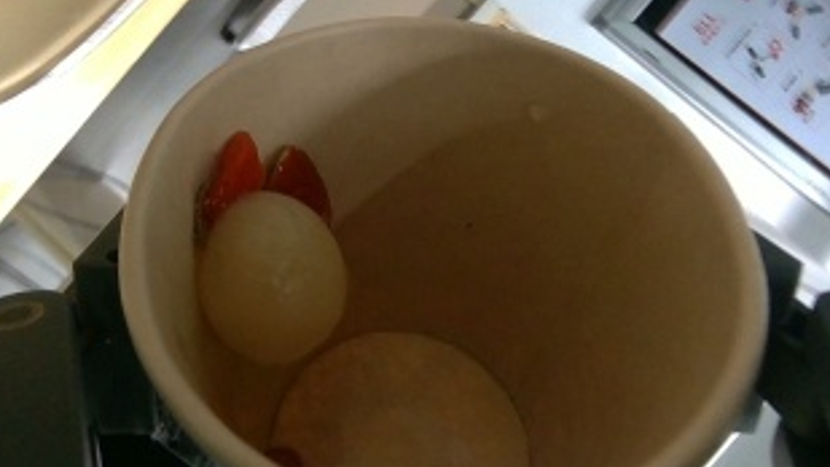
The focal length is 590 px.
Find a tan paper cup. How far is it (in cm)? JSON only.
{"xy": [541, 229], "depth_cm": 11.5}
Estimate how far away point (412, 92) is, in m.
0.110
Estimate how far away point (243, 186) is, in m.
0.092
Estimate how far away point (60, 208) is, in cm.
154.7
